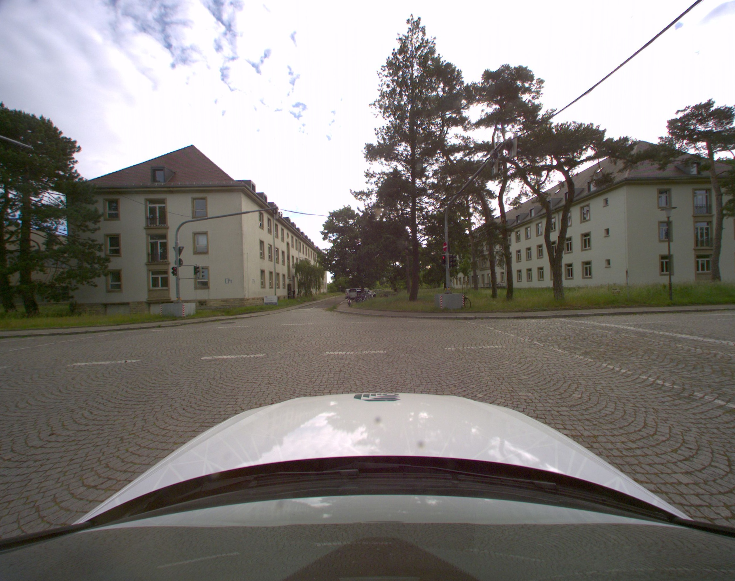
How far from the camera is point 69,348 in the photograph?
8.64 m

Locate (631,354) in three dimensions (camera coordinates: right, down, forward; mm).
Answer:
(5541, 1381, 5881)

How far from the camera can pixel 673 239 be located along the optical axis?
29106mm

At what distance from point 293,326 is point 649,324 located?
13.4 metres

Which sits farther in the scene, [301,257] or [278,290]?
[301,257]

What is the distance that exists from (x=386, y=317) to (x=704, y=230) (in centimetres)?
3792

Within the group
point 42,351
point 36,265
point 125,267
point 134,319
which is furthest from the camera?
point 125,267

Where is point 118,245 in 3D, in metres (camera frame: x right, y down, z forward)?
(-28.13, -4.69, 30.42)

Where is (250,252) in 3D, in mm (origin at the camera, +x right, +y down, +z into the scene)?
(-13026, -3842, 29432)

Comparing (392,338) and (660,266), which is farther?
(660,266)

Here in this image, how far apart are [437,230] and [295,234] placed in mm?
35092

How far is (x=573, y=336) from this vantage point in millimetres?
7784

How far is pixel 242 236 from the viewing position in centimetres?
2742

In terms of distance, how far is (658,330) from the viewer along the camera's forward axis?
840cm

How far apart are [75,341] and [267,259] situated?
25.5 metres

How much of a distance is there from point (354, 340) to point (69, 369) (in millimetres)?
6500

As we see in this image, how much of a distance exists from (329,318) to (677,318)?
1519cm

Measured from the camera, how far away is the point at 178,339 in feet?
31.3

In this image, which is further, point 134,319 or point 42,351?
point 134,319

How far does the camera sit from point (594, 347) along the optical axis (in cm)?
648

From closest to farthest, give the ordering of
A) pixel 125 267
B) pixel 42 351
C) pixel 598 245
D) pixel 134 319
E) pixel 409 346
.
pixel 409 346 < pixel 42 351 < pixel 134 319 < pixel 125 267 < pixel 598 245

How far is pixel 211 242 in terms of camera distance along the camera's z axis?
27.3 m

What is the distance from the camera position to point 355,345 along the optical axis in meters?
7.54
